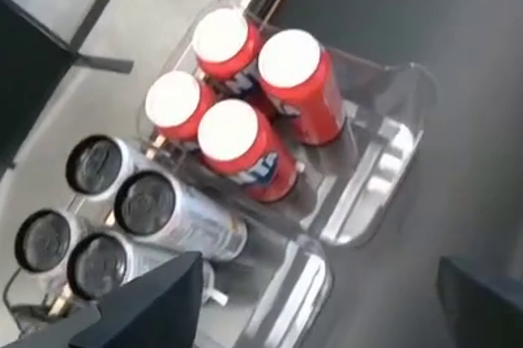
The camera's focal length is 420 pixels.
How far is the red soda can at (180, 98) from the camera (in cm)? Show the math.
Physical span: about 6.0 cm
Endpoints: (165, 135), (190, 74)
Span in pixels = sqrt((190 - 165)^2 + (135 - 74)^2) = 66 px
Distance from the camera = focal length * physical span / span in pixels = 420 * 6.0 / 66 = 38.2 cm
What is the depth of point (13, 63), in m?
1.56
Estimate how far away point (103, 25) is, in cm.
178.8
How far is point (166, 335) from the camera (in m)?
0.08
